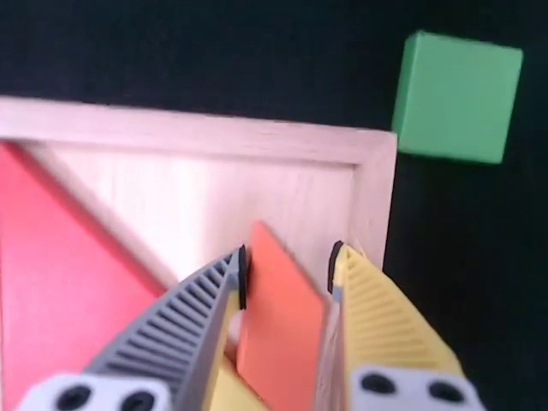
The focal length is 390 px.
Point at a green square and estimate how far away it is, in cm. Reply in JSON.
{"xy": [458, 95], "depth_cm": 12.0}
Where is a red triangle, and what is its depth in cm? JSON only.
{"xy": [69, 283], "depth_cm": 12.4}
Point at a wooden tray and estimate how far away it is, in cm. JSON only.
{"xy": [258, 141], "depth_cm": 12.3}
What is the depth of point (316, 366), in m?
0.137
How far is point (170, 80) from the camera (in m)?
0.116
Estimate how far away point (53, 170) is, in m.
0.123
